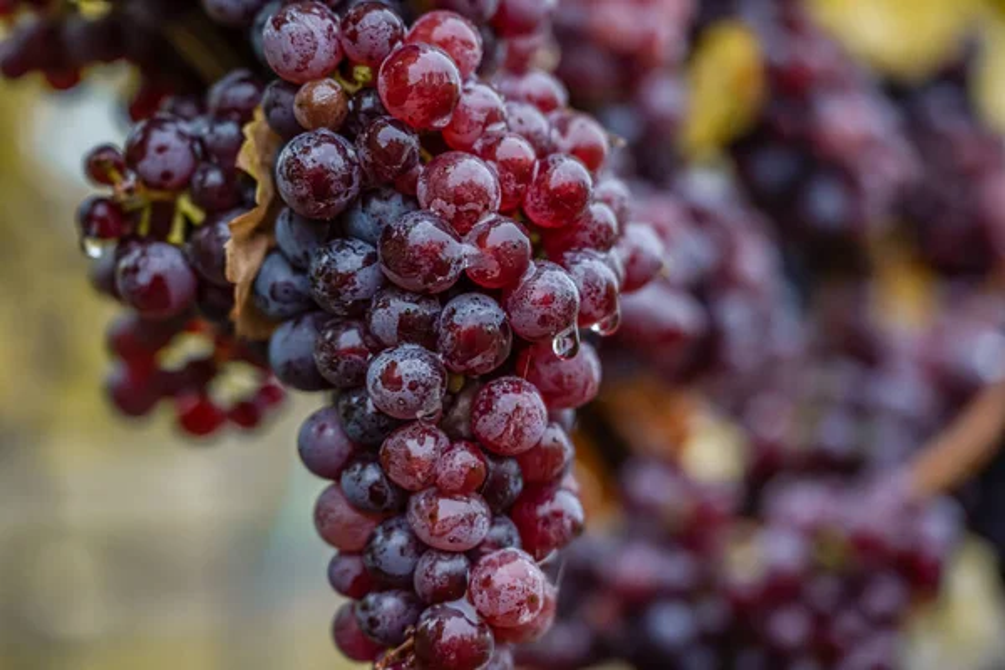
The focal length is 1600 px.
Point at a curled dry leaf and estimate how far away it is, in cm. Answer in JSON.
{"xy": [253, 228], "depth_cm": 28.3}
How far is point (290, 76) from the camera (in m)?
0.265
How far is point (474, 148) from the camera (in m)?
0.265
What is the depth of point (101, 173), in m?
0.288
